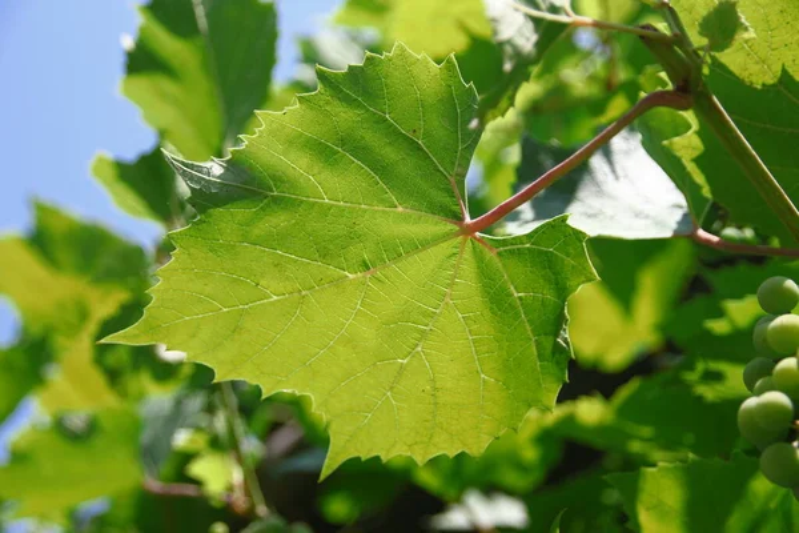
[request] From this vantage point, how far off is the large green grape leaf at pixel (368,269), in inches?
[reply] 14.5 in.
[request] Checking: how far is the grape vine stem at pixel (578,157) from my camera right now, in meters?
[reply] 0.358 m.
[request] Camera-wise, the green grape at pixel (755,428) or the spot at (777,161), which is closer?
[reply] The green grape at pixel (755,428).
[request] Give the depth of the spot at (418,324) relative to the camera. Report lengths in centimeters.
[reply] 37.1 cm.
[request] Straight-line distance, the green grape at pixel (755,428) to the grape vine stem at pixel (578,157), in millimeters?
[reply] 87 mm.
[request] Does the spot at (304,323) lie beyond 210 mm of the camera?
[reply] Yes.
